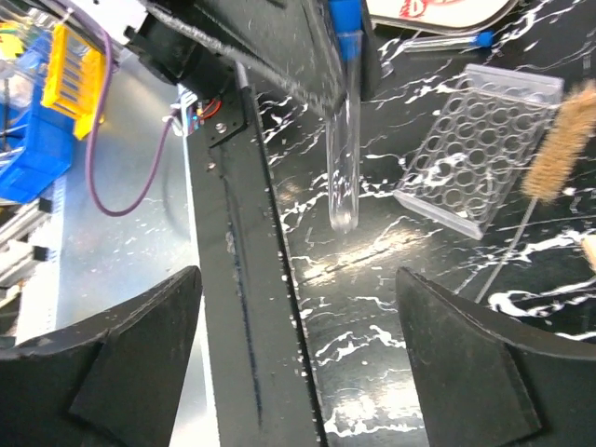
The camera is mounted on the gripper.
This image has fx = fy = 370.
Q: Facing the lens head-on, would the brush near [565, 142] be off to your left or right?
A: left
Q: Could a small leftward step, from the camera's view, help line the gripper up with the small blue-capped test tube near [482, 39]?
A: no
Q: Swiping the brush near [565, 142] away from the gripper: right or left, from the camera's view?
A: right
